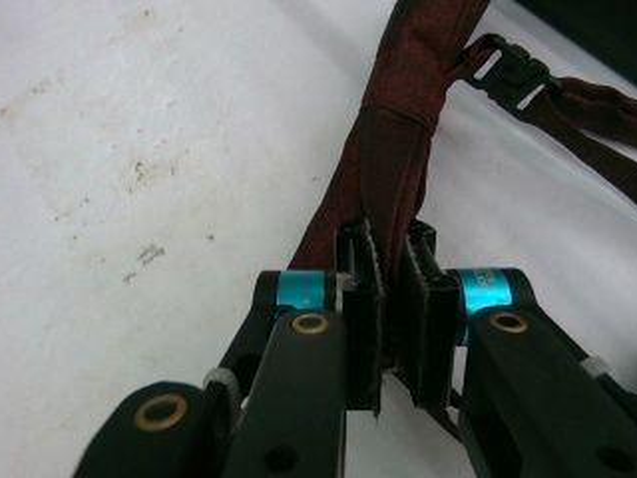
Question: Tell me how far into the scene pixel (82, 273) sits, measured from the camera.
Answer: 0.147 metres

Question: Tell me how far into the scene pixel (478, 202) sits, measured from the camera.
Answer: 0.128 metres

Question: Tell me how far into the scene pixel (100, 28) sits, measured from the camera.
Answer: 0.187 metres

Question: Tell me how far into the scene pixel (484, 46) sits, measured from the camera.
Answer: 0.099 metres

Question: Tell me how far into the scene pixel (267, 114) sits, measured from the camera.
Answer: 0.154 metres

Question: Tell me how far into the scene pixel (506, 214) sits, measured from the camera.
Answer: 0.125 metres

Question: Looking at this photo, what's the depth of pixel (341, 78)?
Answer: 0.153 metres

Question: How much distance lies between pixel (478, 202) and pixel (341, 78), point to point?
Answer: 0.066 metres

